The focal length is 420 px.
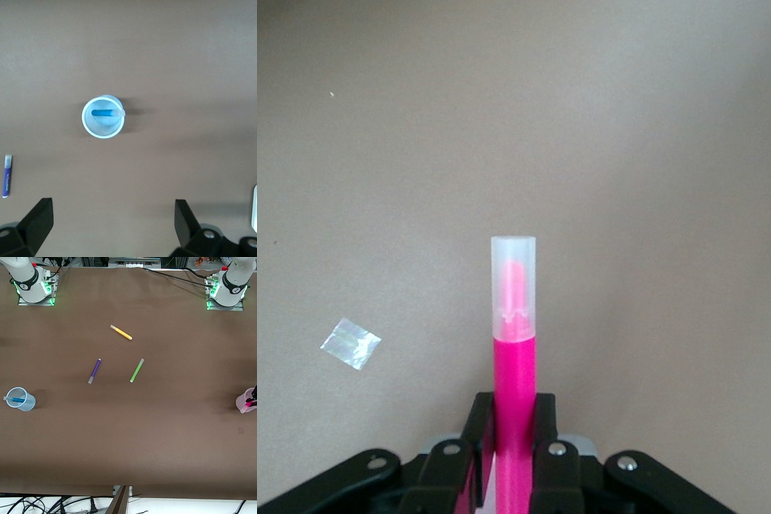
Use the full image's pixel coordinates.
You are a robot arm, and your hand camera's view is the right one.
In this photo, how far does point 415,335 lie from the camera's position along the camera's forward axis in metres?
0.30

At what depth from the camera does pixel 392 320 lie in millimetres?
296

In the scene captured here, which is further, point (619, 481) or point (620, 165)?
point (620, 165)

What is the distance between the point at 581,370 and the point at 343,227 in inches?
8.02

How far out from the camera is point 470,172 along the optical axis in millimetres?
340

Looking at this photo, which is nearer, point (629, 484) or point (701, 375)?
point (629, 484)

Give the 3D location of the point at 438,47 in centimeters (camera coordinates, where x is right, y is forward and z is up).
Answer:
(-6.6, 36.7, 18.3)

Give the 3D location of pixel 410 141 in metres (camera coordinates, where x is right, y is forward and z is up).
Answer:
(-0.082, 0.336, 0.092)

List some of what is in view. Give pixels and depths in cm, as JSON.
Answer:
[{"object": "pink marker", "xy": [513, 355], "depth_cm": 14.0}]

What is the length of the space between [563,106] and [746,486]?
0.35m

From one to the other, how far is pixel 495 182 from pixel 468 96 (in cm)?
8.2

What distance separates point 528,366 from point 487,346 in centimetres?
16.6

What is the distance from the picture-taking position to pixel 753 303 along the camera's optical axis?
14.15 inches

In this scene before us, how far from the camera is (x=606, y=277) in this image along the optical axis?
0.34 metres

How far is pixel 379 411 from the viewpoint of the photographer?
0.28m

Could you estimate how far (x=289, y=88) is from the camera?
0.33m

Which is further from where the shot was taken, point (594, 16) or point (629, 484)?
point (594, 16)

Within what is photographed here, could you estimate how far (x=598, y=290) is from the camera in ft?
1.09
